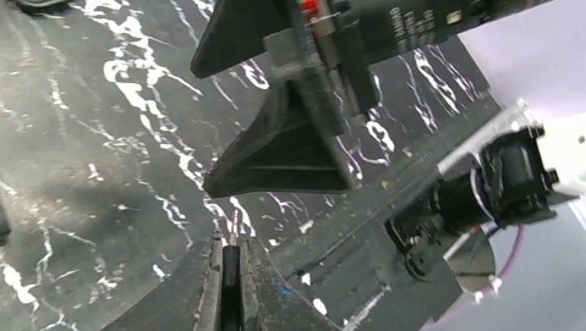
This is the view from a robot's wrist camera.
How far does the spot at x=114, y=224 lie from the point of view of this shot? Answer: Roughly 40.0 cm.
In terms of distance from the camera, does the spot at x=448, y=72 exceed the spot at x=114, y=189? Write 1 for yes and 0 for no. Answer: 1
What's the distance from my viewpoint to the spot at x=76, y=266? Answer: 37.2 cm, roughly.
